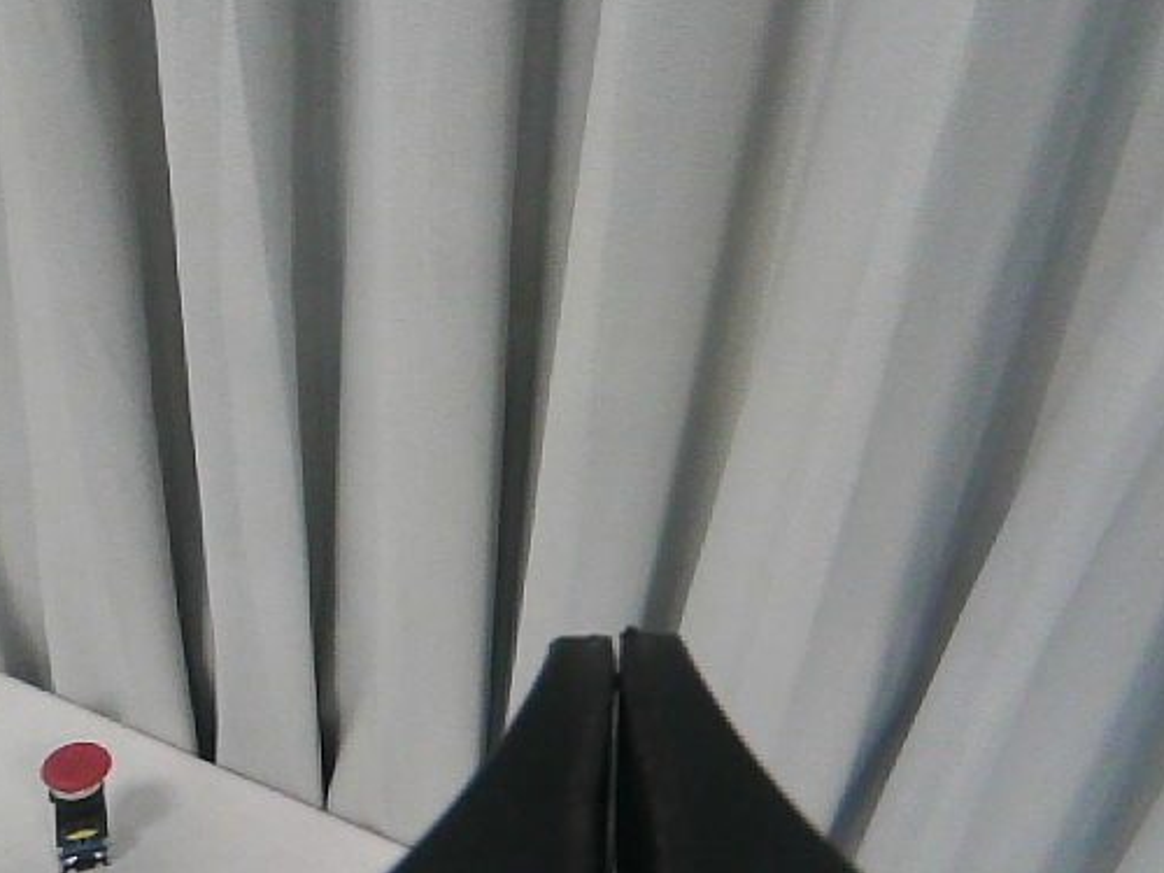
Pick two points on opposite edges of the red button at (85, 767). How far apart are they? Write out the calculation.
True size ≈ 3.8 cm
Opposite edges: (43, 767), (110, 767)
Size in pixels = 110 − 43 = 67 px
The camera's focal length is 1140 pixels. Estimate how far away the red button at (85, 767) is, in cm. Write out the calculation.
Depth = focal length × true size / size in pixels = 1140 × 3.8 / 67 = 64.7 cm
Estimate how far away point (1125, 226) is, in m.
0.465
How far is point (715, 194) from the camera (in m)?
0.508
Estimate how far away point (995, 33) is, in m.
0.427
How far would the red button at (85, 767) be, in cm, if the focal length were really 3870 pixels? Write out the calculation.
Depth = focal length × true size / size in pixels = 3870 × 3.8 / 67 = 219.5 cm
